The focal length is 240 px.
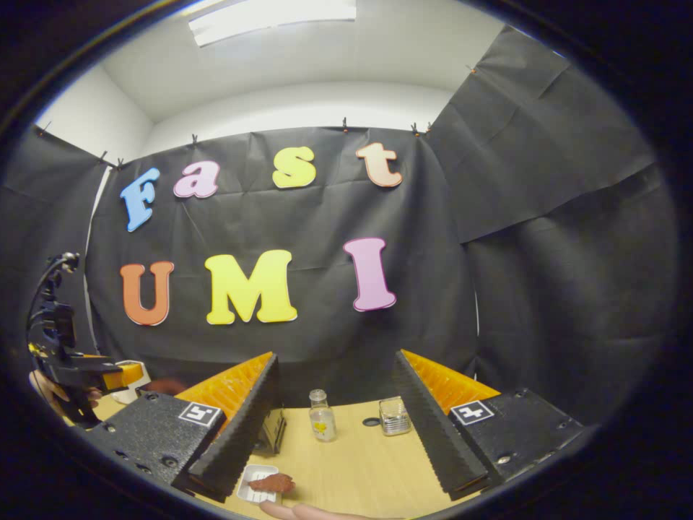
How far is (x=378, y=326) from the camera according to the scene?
0.842 m

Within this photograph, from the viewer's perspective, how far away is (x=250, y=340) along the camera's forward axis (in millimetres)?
772

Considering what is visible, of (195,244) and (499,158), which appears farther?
(195,244)

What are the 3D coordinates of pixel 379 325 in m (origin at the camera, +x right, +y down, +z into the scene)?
(0.128, 0.281, 0.843)

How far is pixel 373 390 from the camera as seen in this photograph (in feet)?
2.548

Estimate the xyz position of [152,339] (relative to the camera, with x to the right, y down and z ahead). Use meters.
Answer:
(-0.825, 0.383, 0.671)

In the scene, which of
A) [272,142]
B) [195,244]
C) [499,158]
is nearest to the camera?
[499,158]

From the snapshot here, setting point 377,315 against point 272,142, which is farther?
point 272,142

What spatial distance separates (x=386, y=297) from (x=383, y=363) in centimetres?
29.9

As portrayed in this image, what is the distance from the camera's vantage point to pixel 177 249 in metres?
0.797

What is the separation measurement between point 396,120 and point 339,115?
13.90 inches

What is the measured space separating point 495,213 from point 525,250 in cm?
20.6

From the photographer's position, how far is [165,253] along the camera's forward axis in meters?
0.778

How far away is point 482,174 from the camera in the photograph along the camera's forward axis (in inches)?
29.34

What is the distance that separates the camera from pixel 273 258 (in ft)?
2.845

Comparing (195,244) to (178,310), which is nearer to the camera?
(178,310)

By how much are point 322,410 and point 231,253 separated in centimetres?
72.6

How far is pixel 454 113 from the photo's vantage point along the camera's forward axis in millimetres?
808

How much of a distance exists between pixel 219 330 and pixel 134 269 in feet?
1.729

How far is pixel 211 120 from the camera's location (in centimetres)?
110.7

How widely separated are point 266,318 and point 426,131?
1359 millimetres

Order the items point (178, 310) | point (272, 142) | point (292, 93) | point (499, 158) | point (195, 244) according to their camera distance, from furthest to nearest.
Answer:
point (292, 93)
point (272, 142)
point (195, 244)
point (178, 310)
point (499, 158)

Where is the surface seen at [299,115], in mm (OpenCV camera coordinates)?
(-269, -1021, 1147)
